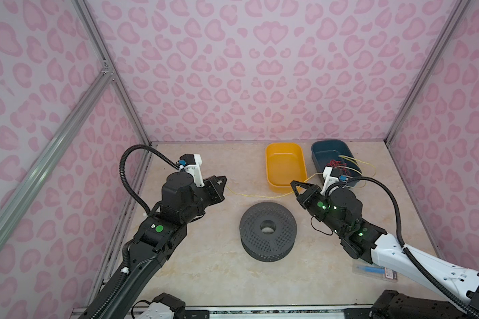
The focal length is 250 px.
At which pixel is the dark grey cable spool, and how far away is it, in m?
(263, 246), 0.834 m
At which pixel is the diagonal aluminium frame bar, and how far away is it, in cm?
(105, 74), 91.4 cm
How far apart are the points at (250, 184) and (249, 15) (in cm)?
63.1
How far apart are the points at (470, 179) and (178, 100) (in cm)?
110.2
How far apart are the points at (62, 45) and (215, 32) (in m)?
0.464
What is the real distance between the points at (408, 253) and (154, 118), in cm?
107.8
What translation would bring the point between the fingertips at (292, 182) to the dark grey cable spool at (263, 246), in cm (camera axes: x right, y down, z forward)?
-8.8, 21.8, 6.4
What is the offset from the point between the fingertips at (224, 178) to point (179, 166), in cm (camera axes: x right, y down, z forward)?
-9.6, -3.4, -12.1
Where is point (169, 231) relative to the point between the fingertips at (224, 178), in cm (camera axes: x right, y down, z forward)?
-8.4, 9.4, -22.5
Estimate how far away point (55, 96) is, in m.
0.723
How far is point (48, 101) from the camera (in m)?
0.695
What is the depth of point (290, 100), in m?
1.091
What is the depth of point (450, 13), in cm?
83.3
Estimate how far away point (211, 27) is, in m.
0.872
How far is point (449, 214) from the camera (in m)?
0.898
